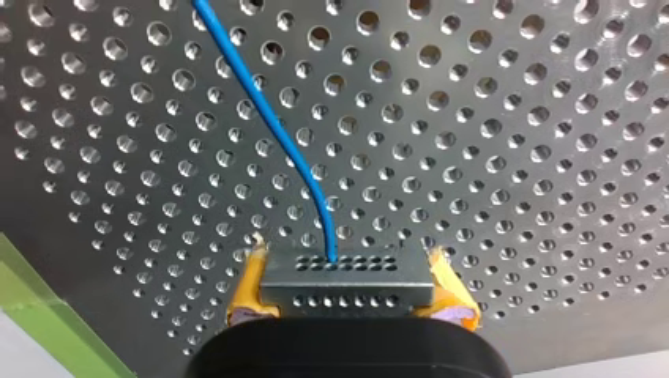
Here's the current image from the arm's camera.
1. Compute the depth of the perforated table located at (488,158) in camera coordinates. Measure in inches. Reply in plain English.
The z-distance from the camera to the perforated table located at (488,158) is 8.8 in.
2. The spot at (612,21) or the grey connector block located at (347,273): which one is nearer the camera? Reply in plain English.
Comparing the spot at (612,21) and the grey connector block located at (347,273), the smaller distance from the camera belongs to the grey connector block located at (347,273).
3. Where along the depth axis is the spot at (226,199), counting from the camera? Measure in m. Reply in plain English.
The camera is separated from the spot at (226,199) by 0.239 m.
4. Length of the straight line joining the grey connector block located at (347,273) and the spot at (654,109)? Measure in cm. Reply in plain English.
The real-world distance between the grey connector block located at (347,273) and the spot at (654,109) is approximately 17.4 cm.
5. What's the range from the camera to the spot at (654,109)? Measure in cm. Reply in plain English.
The range from the camera to the spot at (654,109) is 20.7 cm.
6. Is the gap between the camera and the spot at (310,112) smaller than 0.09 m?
no
